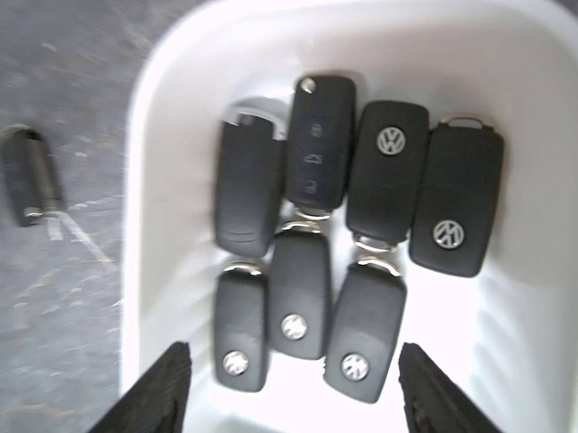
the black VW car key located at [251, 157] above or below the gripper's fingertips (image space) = above
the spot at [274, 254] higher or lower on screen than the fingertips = higher
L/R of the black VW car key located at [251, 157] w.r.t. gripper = left
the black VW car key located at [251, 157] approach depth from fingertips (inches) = 3
